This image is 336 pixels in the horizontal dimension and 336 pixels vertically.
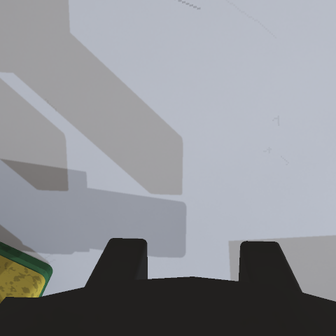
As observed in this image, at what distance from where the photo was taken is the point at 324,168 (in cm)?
12.5

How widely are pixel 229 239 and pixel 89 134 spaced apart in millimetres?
57

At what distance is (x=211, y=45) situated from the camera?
0.120 metres

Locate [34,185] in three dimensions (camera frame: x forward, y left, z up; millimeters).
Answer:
(134, 44, -6)

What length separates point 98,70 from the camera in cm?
12.4

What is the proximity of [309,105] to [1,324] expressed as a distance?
0.363ft

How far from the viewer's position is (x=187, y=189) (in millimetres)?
131

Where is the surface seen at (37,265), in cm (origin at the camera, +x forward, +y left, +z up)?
(13.6, 4.3, -3.2)

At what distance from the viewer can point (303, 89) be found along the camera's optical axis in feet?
0.395

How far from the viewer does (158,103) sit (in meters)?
0.125

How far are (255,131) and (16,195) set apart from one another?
0.081 meters

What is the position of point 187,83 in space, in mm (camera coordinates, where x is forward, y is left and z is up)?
(123, -6, 26)

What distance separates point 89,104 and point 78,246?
4.8 centimetres

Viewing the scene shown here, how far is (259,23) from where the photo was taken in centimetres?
11.7

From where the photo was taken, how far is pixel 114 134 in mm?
128

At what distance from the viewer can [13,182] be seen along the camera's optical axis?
0.135 metres
